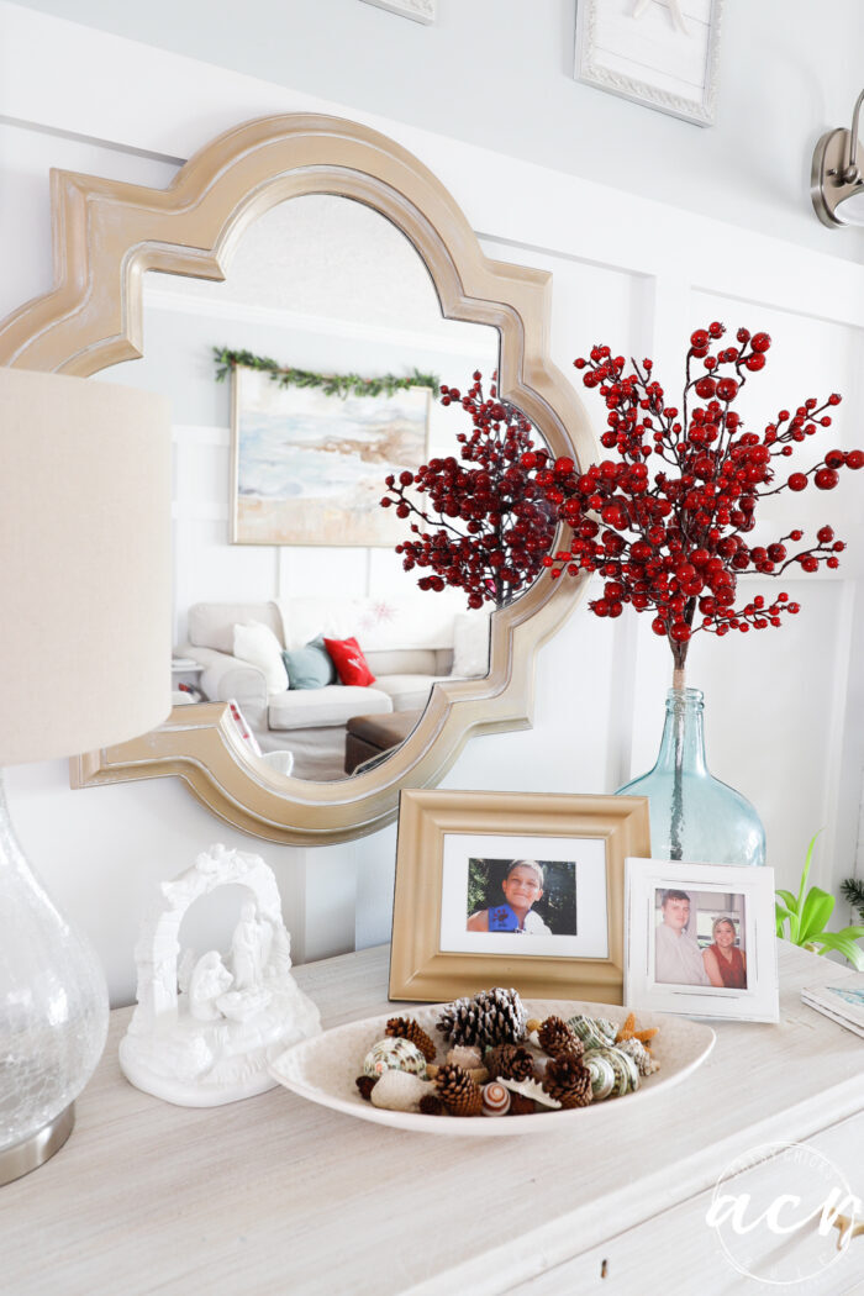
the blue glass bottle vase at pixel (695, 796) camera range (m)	1.455
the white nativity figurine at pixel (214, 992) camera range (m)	1.145
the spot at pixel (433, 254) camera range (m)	1.356
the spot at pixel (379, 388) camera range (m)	1.339
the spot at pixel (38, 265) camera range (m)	1.175
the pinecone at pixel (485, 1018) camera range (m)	1.168
